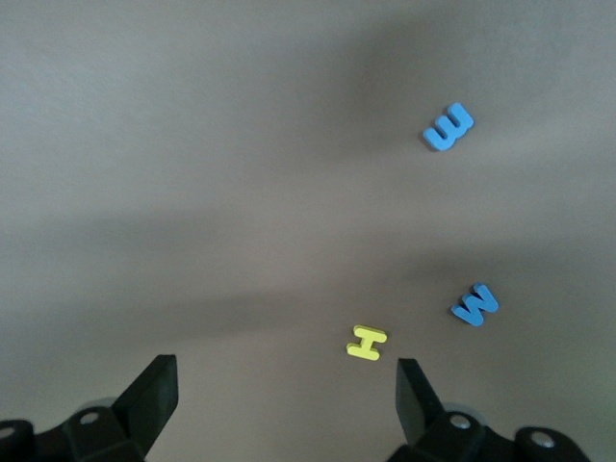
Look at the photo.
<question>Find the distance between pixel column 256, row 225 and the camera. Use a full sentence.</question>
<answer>The image puts pixel column 256, row 225 at a depth of 328 millimeters.</answer>
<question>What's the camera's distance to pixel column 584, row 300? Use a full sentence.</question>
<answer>The z-distance from the camera to pixel column 584, row 300 is 366 millimeters.</answer>
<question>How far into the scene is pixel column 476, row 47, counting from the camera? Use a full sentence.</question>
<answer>Judging by eye, pixel column 476, row 47 is 298 millimeters from the camera.</answer>
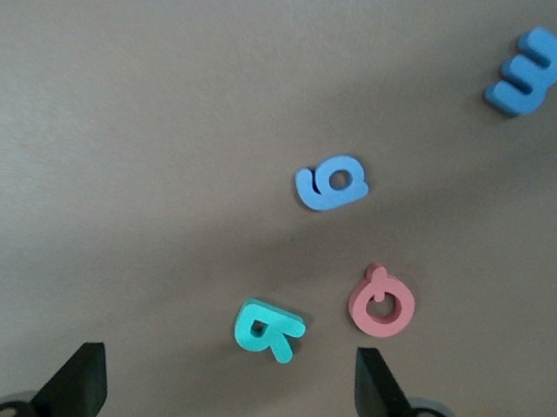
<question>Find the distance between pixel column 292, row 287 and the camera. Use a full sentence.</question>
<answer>The image puts pixel column 292, row 287 at a depth of 225 millimeters.</answer>
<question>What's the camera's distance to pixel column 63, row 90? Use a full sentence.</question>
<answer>The z-distance from the camera to pixel column 63, row 90 is 194 millimeters.</answer>
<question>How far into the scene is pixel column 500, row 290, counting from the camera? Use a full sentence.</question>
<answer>Judging by eye, pixel column 500, row 290 is 236 millimeters from the camera.</answer>
